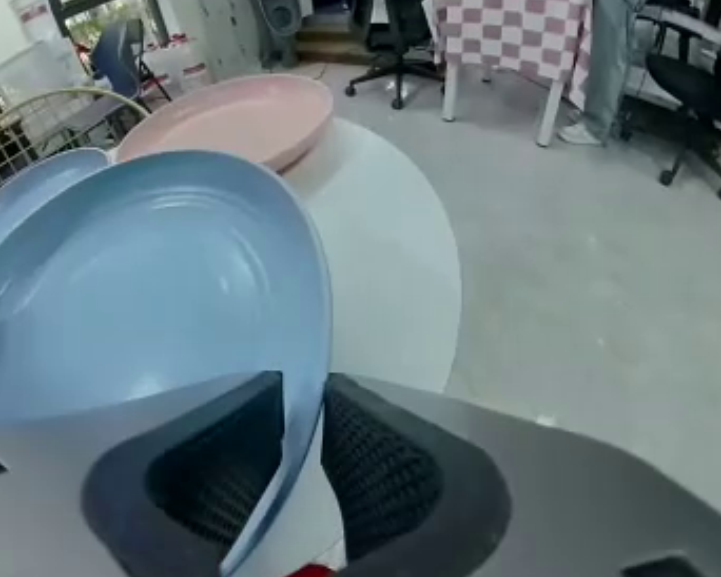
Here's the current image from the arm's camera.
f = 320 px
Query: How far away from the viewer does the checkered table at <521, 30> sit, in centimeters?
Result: About 99.8 cm.
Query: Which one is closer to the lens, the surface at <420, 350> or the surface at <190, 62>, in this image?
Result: The surface at <420, 350>.
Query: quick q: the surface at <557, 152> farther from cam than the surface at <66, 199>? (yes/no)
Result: Yes.
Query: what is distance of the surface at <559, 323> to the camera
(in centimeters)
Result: About 90.0 cm.
